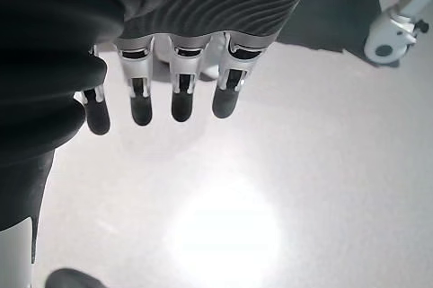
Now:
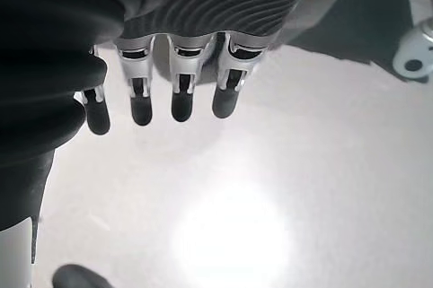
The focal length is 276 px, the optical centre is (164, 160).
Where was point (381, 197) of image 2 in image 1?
[362, 180]
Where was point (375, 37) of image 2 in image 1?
[347, 26]
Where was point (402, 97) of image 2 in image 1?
[376, 82]
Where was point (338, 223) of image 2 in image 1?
[323, 208]
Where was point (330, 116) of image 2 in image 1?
[308, 105]
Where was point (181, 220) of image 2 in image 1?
[171, 216]
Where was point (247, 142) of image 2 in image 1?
[230, 135]
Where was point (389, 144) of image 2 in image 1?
[366, 128]
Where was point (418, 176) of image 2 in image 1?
[396, 157]
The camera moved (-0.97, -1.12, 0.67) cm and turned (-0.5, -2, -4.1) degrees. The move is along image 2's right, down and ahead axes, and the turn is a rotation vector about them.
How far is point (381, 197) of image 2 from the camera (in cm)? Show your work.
Match in image 1: (362, 180)
Lens distortion: small
With the camera's turn undone = (362, 180) rotated by (0.5, 2, 4.1) degrees = (375, 193)
Parallax in x = 375 - 381 = -6 px, too small to triangulate
Depth: about 70.8 cm
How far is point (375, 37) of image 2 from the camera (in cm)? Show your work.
Match in image 1: (347, 26)
Lens distortion: small
With the camera's turn undone = (347, 26) rotated by (0.5, 2, 4.1) degrees = (372, 34)
Parallax in x = 372 - 375 = -3 px, too small to triangulate
Depth: about 92.0 cm
